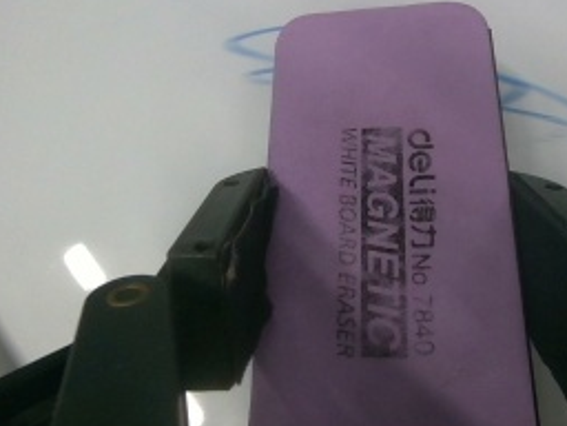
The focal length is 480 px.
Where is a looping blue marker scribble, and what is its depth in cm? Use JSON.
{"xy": [517, 89], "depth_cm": 13.5}
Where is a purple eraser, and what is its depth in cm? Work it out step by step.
Pixel: (393, 364)
Endpoints: (275, 227), (510, 227)
Apparent span = 510 - 275 = 235 px
Physical span ≈ 4.1 cm
Distance from the camera = focal length * physical span / apparent span = 480 * 4.1 / 235 = 8.4 cm
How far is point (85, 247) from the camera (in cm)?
13.6
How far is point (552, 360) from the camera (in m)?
0.075
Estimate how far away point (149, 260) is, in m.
0.132
